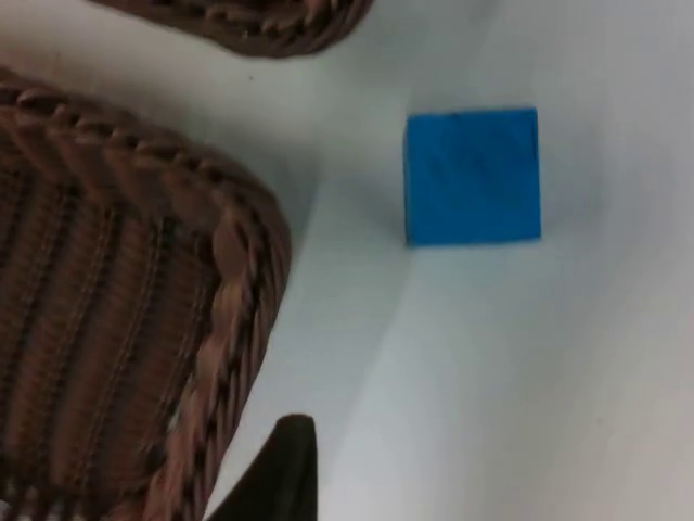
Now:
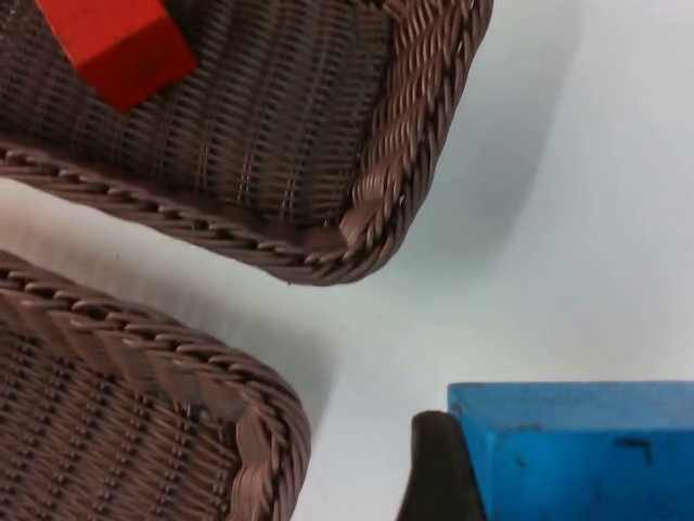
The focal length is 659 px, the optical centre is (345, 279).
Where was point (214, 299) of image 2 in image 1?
[180, 103]
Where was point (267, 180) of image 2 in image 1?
out of view
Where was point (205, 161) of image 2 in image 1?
out of view
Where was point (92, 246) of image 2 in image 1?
[38, 46]
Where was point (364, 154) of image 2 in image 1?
out of view
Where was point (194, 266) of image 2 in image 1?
[155, 65]
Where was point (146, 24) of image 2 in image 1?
out of view
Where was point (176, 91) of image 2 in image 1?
out of view
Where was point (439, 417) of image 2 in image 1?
on the gripper
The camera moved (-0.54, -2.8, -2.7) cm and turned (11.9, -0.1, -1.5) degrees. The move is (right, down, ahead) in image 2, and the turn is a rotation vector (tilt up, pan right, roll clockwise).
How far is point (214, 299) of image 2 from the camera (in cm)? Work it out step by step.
In image 1: (180, 103)
Lens distortion: small
Corrected for the turn = (180, 103) rotated by (-11.9, 0.1, 1.5) degrees = (189, 240)
Disparity in y = 240 - 299 = -59 px
Pixels from centre = 240 - 279 = -39 px
Depth = (focal length * move down - pixels from centre * move ahead) / disparity = (659 * (-2.8) - (-39) * (-2.7)) / (-59) = (-1845.2 - 105.3) / (-59) = -1950.5 / (-59) = 33.1 cm
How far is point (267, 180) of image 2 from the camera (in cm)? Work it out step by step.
In image 1: out of view, so can't triangulate
Estimated depth: about 33.1 cm
